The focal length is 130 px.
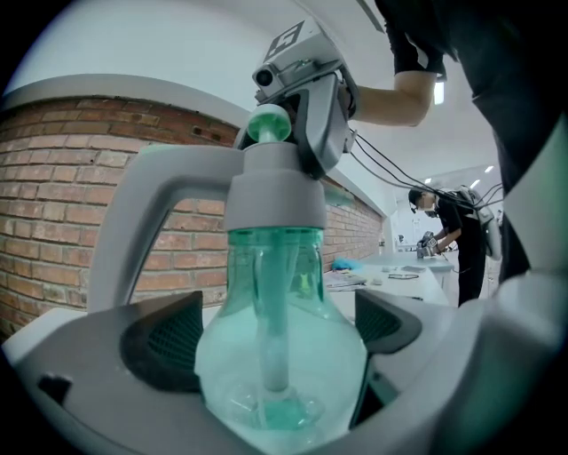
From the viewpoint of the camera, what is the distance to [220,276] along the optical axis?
41.0 centimetres

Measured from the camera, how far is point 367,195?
125.7 cm

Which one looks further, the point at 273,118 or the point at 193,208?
the point at 193,208

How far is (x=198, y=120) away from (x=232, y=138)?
6.33 inches

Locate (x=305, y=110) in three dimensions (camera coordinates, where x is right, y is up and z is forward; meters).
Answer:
(0.014, 0.070, 0.064)

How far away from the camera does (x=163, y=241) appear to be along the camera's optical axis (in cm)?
31.1

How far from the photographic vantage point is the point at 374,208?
175.2cm

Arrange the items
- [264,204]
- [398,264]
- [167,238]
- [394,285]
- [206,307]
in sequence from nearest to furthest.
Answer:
[264,204], [167,238], [206,307], [394,285], [398,264]

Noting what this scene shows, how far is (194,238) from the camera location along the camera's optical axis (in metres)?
0.37

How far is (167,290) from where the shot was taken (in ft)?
0.97

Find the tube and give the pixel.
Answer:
(272, 328)

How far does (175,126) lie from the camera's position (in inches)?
13.20

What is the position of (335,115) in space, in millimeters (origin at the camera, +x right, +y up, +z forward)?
(31, 65, 61)

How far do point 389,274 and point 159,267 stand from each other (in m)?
1.01

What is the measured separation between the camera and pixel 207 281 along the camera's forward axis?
379mm

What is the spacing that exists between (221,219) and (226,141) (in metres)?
0.33

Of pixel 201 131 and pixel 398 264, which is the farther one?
pixel 398 264

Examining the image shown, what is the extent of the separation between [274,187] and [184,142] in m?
0.53
